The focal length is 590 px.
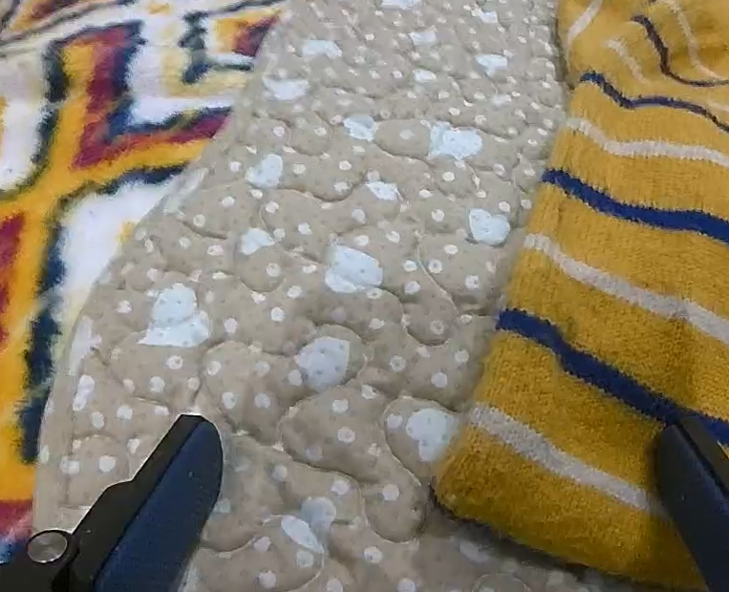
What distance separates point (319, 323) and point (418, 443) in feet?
0.122

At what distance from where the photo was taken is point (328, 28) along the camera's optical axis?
209 mm

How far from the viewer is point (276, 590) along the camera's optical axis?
0.102m

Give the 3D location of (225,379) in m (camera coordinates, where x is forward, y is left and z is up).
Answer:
(0.128, 0.031, -0.019)

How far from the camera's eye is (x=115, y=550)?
0.074 meters

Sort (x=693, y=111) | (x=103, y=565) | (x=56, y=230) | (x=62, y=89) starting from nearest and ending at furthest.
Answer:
1. (x=103, y=565)
2. (x=693, y=111)
3. (x=56, y=230)
4. (x=62, y=89)

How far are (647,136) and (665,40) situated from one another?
0.069m

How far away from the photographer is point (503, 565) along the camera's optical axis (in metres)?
0.107

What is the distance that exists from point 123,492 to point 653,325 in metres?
0.103

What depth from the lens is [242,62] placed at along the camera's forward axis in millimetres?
200

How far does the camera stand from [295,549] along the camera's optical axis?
107 millimetres

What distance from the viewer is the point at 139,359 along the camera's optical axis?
0.130m

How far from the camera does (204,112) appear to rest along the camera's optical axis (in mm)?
187

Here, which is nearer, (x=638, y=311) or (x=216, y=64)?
(x=638, y=311)

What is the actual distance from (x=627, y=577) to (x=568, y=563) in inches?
0.50

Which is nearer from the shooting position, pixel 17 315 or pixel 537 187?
pixel 17 315

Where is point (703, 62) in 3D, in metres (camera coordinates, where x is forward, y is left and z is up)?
(0.175, -0.122, 0.085)

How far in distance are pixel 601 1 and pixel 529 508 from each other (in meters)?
0.201

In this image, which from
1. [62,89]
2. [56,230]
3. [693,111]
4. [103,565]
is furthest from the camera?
[62,89]

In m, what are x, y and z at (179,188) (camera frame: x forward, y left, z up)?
(0.161, 0.054, 0.030)

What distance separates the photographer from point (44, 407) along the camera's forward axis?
12.8cm

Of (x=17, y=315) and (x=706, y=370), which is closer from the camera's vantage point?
(x=706, y=370)

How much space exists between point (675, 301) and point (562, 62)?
0.448 ft
